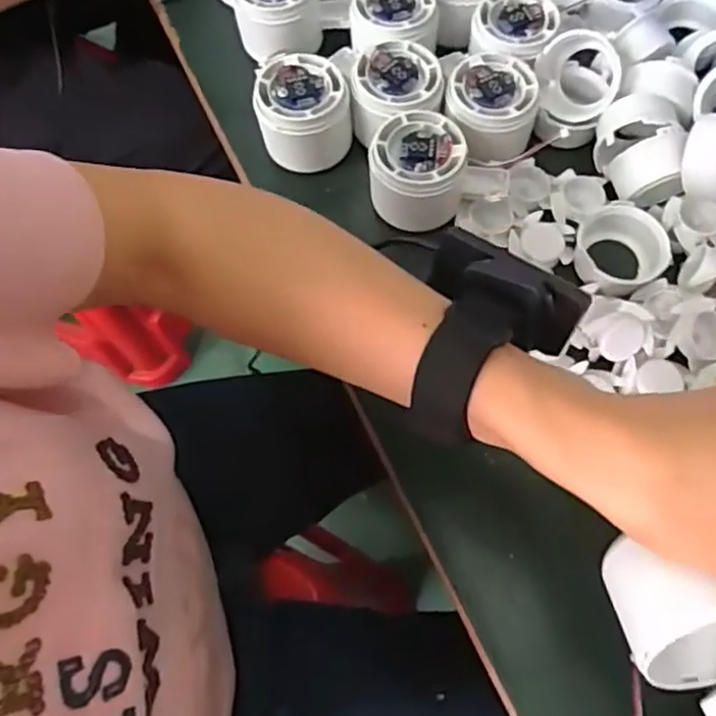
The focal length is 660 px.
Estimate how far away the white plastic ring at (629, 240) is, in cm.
40.4
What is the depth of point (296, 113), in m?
0.40
